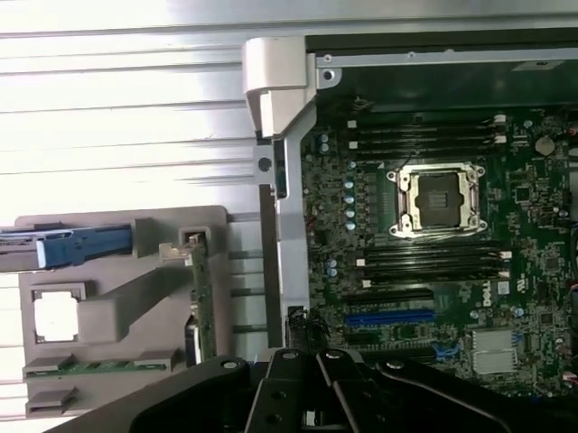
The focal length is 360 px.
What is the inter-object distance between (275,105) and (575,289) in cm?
37.2

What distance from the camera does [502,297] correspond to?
36.8cm

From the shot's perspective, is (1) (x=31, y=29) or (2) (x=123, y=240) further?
(1) (x=31, y=29)

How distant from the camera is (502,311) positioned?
36.8 cm

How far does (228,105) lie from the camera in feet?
1.21

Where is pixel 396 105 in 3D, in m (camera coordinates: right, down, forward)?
(0.104, -0.110, 0.339)

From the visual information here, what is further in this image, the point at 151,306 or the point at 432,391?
the point at 151,306

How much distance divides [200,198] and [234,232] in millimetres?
50

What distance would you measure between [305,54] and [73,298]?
321 mm

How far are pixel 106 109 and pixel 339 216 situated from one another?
26.6 centimetres

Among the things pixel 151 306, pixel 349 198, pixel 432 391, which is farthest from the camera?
pixel 349 198

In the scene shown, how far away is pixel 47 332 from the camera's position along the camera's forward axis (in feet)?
1.15

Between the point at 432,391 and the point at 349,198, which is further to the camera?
the point at 349,198

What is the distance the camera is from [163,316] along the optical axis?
0.37 metres

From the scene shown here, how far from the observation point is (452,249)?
0.36m

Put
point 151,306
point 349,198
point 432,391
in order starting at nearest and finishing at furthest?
point 432,391
point 151,306
point 349,198

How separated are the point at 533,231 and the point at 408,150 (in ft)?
0.52

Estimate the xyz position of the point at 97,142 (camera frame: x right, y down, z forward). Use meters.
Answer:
(-0.199, -0.081, 0.369)

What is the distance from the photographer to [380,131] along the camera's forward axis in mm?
354

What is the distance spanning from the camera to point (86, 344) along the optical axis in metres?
0.23

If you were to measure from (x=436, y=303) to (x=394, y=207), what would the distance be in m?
0.11

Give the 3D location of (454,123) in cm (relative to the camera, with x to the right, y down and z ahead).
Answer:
(16.8, -9.8, 35.6)

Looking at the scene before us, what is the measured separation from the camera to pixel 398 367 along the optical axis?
0.10m
